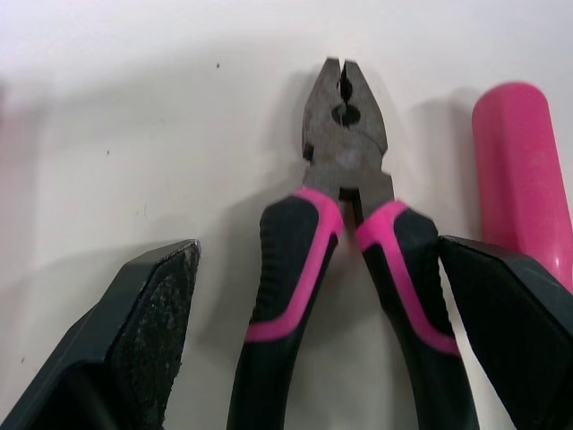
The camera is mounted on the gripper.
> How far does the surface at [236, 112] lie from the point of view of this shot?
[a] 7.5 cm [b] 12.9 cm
b
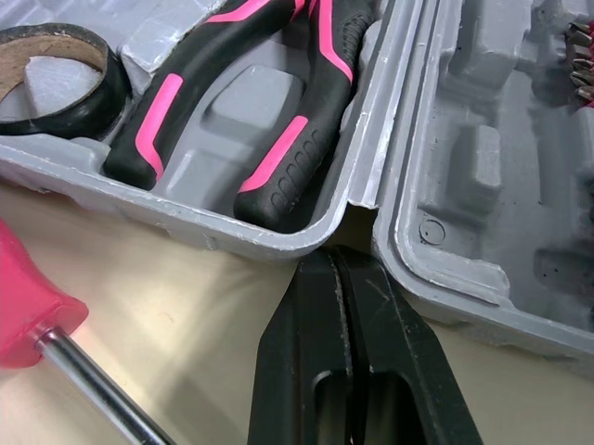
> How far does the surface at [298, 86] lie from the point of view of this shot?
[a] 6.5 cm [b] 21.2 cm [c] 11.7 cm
c
